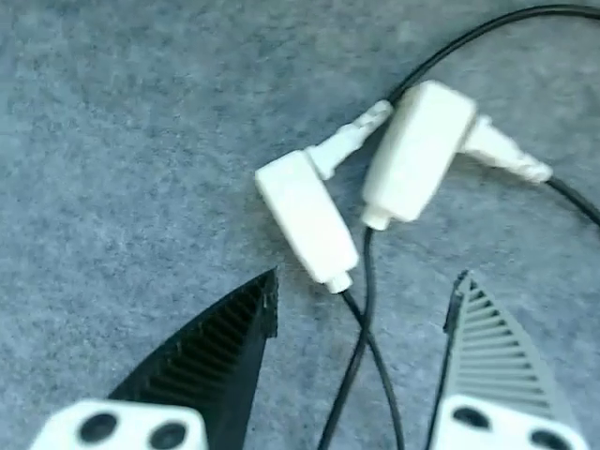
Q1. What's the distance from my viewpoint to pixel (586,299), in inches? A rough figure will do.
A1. 7 inches from the camera.

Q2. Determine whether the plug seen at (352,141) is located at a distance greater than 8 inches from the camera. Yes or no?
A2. no

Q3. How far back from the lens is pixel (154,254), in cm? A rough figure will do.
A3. The depth is 19 centimeters.

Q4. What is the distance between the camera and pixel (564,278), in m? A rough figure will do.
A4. Its depth is about 0.18 meters.

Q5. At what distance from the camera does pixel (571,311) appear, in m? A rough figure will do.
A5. Maybe 0.18 meters.

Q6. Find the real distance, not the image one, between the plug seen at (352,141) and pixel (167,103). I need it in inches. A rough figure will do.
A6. approx 3 inches

